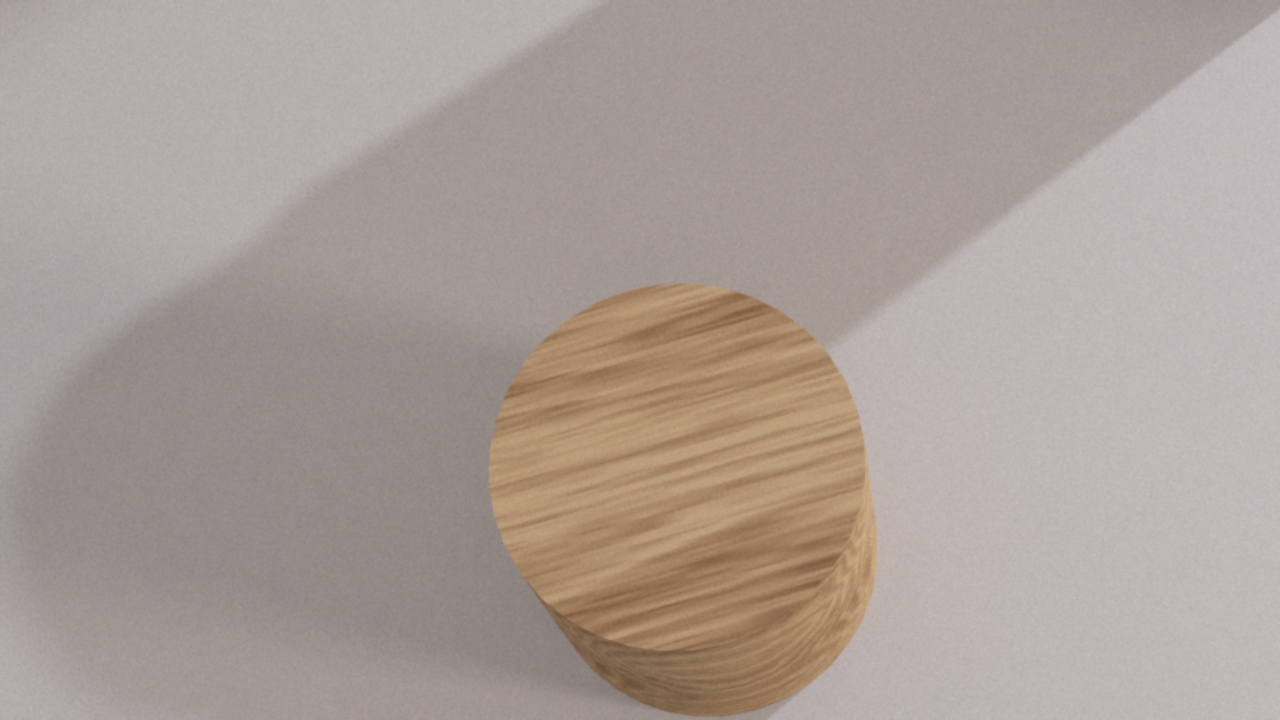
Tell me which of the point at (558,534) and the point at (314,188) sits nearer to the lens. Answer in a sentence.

That's the point at (558,534).

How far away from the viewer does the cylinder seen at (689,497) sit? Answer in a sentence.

That's 39.7 centimeters.

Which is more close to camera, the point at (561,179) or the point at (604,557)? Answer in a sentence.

The closer one is the point at (604,557).

